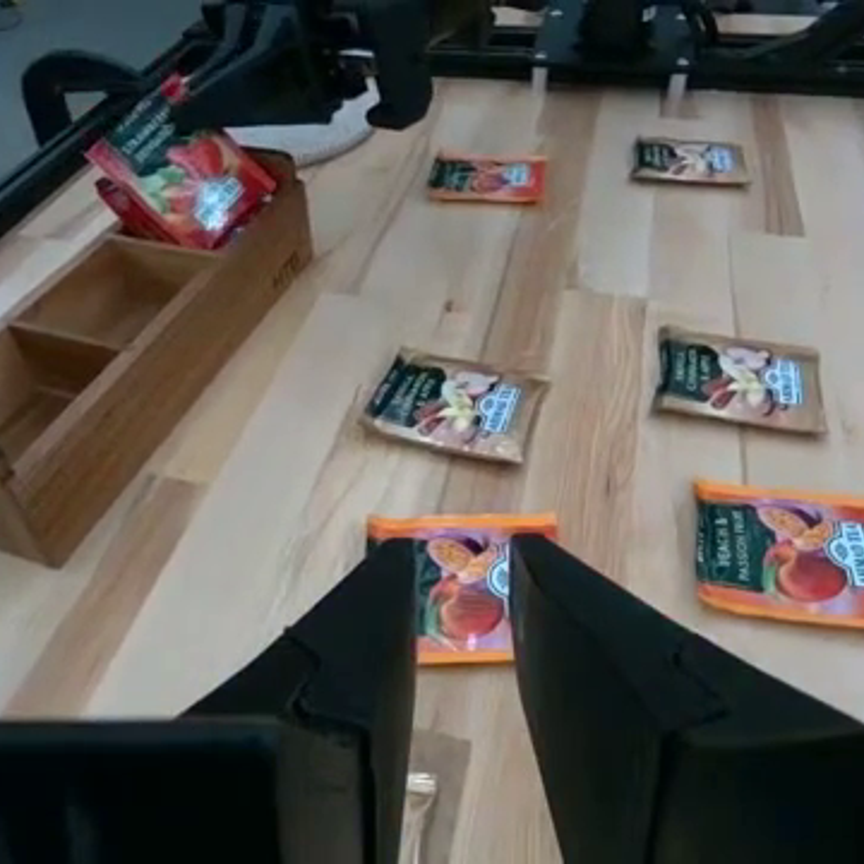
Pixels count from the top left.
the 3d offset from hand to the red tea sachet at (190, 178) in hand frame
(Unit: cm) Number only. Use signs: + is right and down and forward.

(-11.6, -4.5, 32.0)

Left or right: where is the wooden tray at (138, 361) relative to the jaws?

left

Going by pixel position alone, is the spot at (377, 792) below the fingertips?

yes

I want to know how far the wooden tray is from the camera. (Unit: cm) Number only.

32.7

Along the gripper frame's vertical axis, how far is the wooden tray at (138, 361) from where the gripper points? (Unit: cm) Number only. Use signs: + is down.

2.5

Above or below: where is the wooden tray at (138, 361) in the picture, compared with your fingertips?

above

